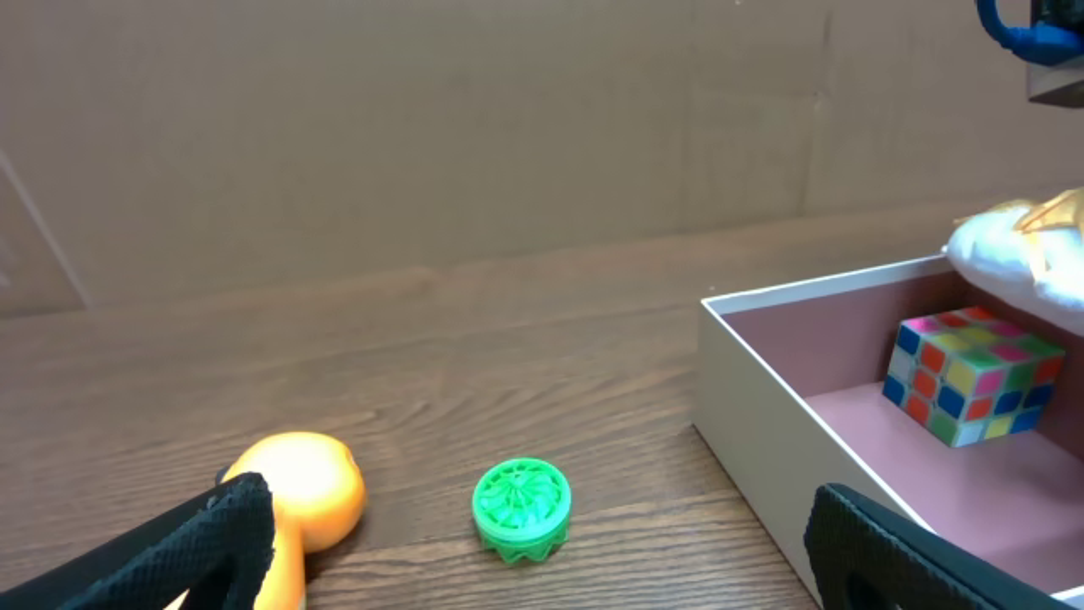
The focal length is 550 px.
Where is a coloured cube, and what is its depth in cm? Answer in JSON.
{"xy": [974, 373], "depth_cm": 29.1}
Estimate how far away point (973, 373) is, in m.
0.292
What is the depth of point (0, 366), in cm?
48.6
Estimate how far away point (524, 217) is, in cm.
59.0
